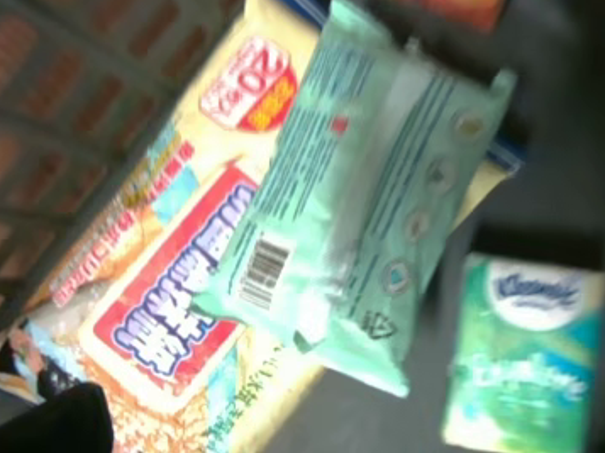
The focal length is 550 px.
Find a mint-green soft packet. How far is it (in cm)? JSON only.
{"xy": [336, 245], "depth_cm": 18.7}
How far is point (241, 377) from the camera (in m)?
0.211
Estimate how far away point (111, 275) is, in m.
0.209
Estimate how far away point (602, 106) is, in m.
0.236
